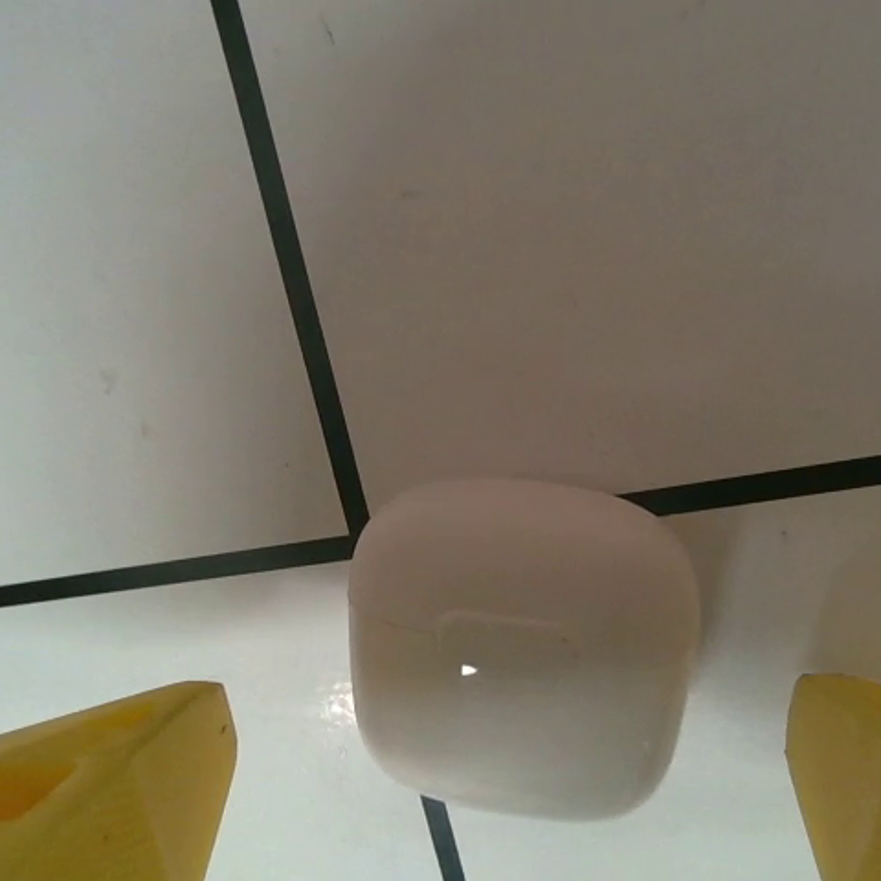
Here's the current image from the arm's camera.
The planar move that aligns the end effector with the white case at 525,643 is 0.1 in right and 0.4 in up.
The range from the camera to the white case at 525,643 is 3.6 in.
